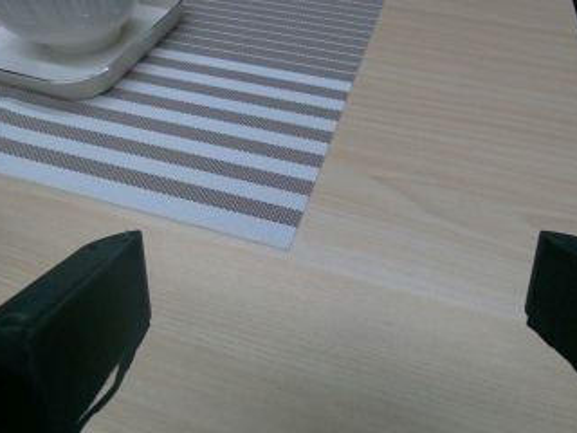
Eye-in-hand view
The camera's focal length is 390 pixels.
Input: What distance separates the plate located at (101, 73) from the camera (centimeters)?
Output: It's roughly 26.8 centimeters from the lens.
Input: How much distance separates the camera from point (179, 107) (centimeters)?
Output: Roughly 27.1 centimeters from the viewpoint.
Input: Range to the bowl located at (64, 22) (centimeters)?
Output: 26.3 centimeters, roughly.
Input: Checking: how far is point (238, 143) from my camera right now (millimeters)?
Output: 249 millimeters or so.
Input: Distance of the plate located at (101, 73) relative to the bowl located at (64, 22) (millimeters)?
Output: About 39 millimeters apart.
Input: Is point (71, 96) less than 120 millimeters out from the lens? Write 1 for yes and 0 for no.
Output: 0
